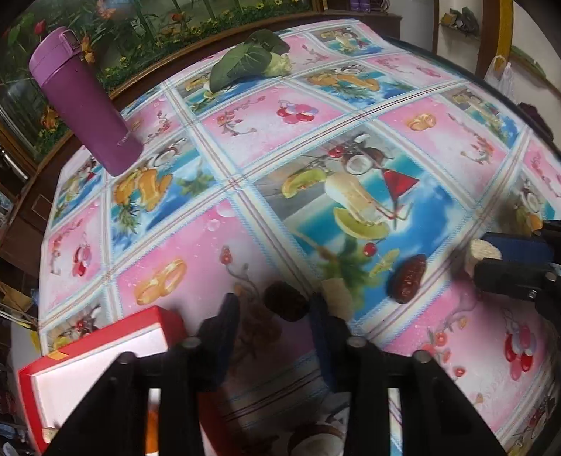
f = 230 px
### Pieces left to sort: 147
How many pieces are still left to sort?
147 pieces

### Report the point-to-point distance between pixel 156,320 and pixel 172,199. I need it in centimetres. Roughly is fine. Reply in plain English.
I'd say 11 centimetres.

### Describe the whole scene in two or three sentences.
A table is covered with a cloth printed with tropical fruit and drinks, and a few small dark and beige pieces lie near its middle. A tall container and a leafy green vegetable stand toward the far side, with part of a box in the near left corner. Black gripper fingers come in from the bottom, and another black mechanical part enters from the right.

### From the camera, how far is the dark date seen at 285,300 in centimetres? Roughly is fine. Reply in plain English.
12 centimetres.

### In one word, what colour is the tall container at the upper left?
Purple

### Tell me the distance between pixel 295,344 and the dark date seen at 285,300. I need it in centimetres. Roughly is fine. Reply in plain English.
They're about 3 centimetres apart.

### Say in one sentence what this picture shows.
Black gripper fingers reach over a table with a patterned cloth, where a few small food-like pieces lie near a box, a leafy vegetable and a tall container.

